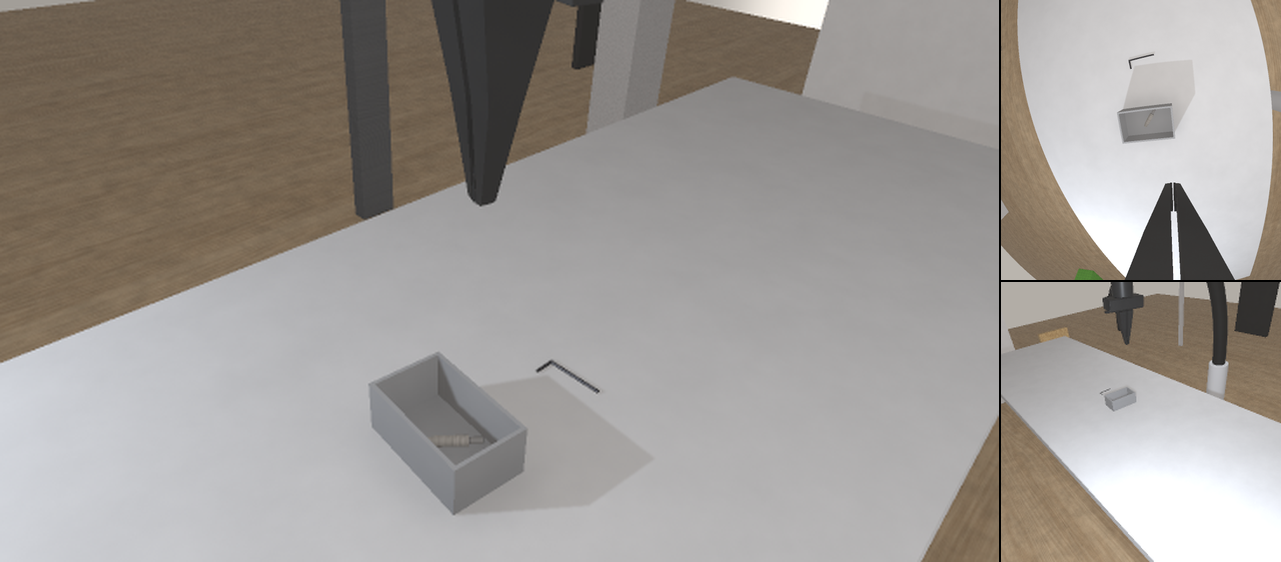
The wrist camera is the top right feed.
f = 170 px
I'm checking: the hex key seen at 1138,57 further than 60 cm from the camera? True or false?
False
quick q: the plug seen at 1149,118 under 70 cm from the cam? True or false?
True
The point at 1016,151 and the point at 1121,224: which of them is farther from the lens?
point at 1016,151
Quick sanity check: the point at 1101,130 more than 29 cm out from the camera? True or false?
True
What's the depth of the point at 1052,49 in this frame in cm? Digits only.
33.5
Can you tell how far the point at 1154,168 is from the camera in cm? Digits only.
38.7
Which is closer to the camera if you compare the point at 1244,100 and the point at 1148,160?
point at 1244,100
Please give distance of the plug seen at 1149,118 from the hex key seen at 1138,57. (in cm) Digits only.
12.7
